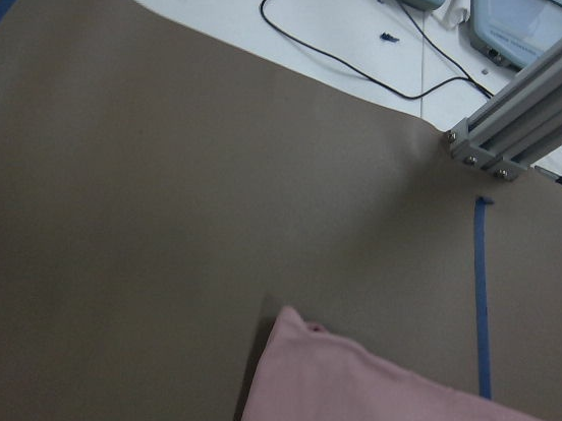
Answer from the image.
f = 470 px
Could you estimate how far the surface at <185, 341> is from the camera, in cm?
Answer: 27.2 centimetres
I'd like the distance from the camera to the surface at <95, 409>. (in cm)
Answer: 24.0 centimetres
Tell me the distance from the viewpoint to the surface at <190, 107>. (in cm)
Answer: 34.7 centimetres
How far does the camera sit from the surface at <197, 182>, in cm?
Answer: 32.0 centimetres
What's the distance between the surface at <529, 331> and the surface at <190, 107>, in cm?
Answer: 30.8 centimetres
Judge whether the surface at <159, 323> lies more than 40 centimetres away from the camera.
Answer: No
